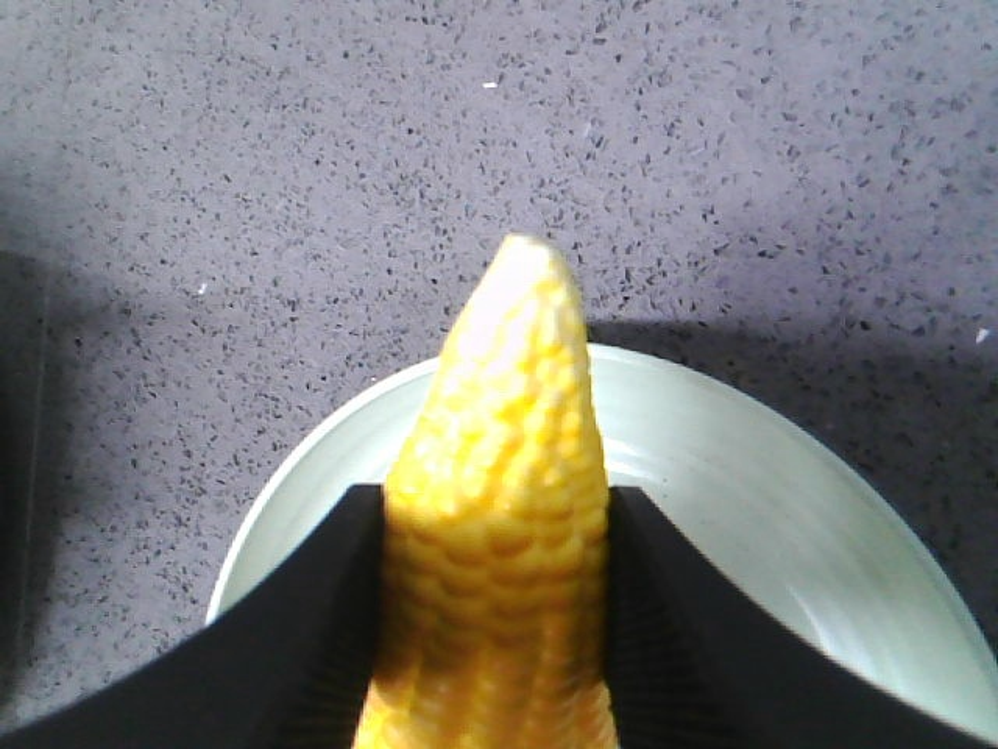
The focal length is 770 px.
required lateral move for the light green plate at <767, 503>: right
the corn at <493, 570> lateral displacement from the gripper axis: left by 0.1 cm
fingers to the light green plate at <767, 503> forward along the gripper's pointing direction: 4.3 cm
